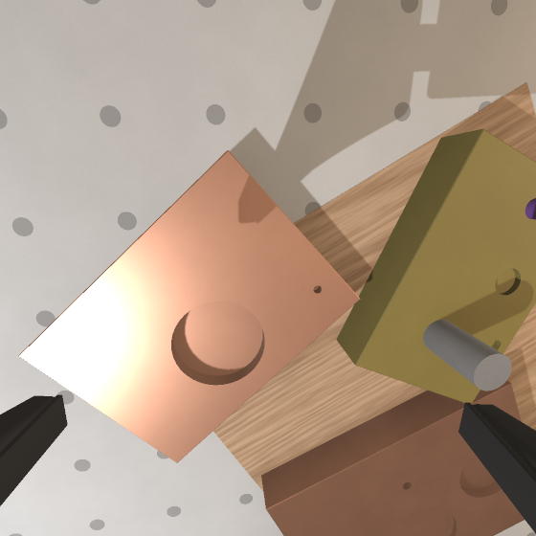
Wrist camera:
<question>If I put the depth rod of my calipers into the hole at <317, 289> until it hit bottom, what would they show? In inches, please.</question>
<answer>0.2 inches</answer>
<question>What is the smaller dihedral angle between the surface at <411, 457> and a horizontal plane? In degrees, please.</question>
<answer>0°</answer>
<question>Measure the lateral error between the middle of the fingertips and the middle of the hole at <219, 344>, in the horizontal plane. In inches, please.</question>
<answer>1.0 inches</answer>
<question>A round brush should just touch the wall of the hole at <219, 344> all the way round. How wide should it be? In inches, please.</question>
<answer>1.9 inches</answer>
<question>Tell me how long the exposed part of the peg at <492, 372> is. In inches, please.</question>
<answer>1.4 inches</answer>
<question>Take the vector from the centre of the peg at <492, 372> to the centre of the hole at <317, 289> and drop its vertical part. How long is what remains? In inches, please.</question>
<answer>2.7 inches</answer>
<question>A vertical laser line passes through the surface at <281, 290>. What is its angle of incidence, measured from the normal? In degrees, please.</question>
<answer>0°</answer>
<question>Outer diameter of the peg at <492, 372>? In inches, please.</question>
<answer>0.7 inches</answer>
